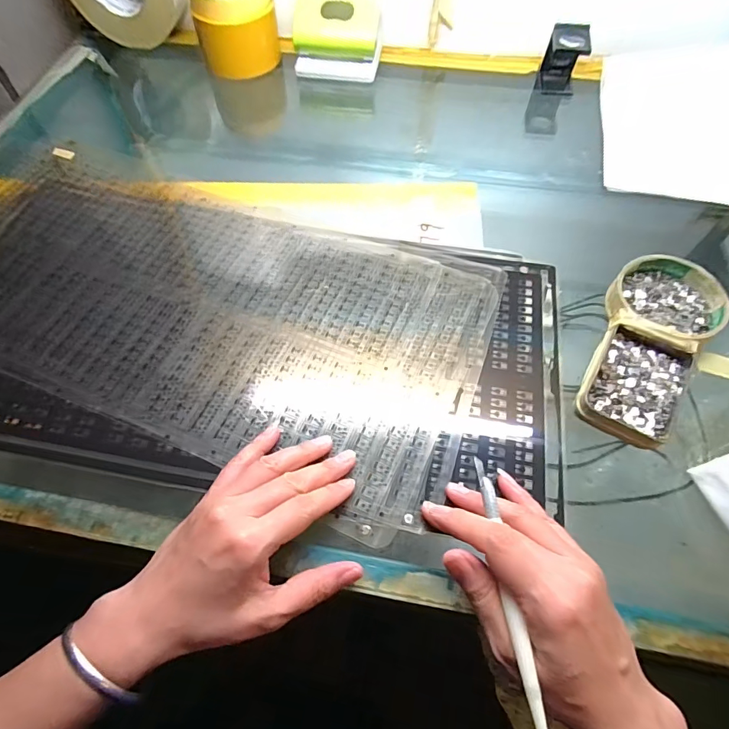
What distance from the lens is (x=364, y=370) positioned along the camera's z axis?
33.3cm

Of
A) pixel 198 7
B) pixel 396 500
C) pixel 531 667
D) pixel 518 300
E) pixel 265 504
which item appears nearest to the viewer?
pixel 531 667

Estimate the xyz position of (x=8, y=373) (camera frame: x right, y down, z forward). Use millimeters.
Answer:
(-281, 8, 326)

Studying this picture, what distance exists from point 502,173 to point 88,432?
69.7 centimetres

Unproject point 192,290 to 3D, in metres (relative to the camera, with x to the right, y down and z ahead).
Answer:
(-0.151, -0.063, 0.375)

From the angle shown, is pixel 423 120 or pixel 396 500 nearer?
pixel 396 500

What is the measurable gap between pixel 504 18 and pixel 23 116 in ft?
1.976

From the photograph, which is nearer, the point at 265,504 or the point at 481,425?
the point at 265,504

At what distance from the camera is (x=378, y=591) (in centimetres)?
25.9

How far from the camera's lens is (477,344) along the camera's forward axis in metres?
0.349

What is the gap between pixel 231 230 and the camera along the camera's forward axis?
0.413m

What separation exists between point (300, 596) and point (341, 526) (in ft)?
0.171

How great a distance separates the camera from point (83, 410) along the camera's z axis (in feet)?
1.030

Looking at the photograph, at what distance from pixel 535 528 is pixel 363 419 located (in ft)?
0.435

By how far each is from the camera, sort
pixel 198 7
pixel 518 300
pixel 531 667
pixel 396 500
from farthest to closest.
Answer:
pixel 198 7 > pixel 518 300 > pixel 396 500 > pixel 531 667

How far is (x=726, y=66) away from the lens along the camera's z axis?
1.706ft

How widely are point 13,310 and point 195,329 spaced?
16.3 cm

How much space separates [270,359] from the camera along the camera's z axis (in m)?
0.337

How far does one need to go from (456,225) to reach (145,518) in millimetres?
366

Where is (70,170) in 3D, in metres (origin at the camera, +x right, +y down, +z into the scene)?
(-0.313, -0.203, 0.459)

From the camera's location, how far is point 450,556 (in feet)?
0.739

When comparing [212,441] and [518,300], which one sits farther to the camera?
[518,300]

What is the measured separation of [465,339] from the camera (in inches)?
13.85
